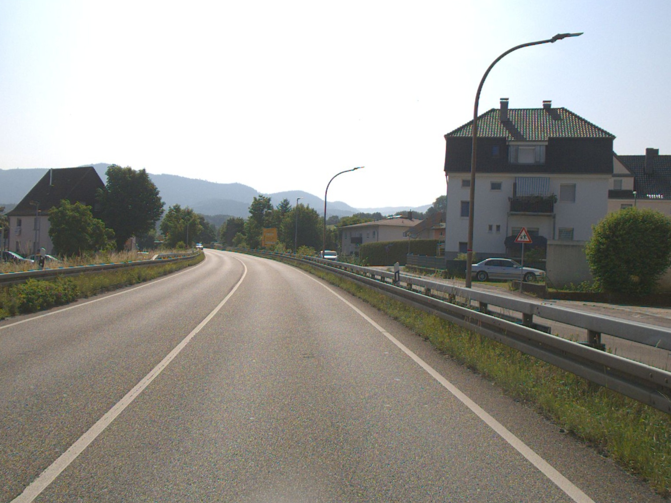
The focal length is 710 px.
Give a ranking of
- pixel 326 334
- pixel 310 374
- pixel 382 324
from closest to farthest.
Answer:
pixel 310 374 < pixel 326 334 < pixel 382 324

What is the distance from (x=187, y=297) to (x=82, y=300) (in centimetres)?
310

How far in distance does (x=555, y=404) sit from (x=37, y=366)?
6457 millimetres

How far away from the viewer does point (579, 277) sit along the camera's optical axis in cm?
3726

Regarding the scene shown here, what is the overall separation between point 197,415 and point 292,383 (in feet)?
6.16

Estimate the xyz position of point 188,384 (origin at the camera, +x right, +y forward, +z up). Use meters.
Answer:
(-1.68, 8.03, -1.45)

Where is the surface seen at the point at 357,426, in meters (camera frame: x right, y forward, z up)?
(0.19, 6.27, -1.47)

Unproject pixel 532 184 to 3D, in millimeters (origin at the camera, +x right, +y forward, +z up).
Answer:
(15014, 54425, 4830)

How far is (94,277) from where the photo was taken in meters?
23.6

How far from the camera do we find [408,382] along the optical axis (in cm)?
845

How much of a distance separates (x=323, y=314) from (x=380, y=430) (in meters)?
10.9

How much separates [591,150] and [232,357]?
4992 cm

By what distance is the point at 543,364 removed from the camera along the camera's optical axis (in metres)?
8.79

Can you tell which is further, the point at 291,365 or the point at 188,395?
the point at 291,365

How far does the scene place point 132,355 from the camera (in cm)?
1012

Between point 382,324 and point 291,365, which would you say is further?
point 382,324

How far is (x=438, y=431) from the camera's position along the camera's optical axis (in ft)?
20.4

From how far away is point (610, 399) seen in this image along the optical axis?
6015 millimetres

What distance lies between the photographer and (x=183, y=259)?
51.4 m

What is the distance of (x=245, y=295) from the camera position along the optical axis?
23.1 metres

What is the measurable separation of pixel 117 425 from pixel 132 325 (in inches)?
329

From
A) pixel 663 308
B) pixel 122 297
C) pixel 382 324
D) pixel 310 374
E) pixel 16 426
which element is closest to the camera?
pixel 16 426

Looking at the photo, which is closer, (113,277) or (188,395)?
(188,395)
